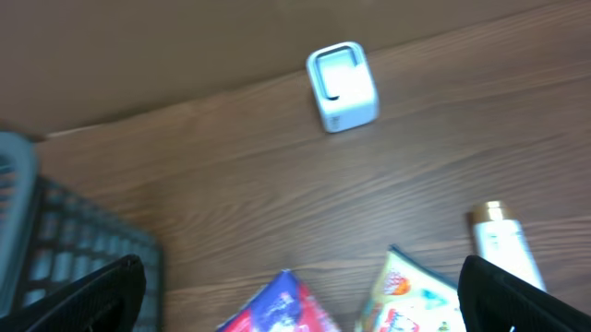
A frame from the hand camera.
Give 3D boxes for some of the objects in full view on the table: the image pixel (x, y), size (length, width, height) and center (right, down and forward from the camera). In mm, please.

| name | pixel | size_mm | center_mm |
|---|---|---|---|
| white plastic container | [343, 83] | [114, 95, 90] | [81, -127, 512] |

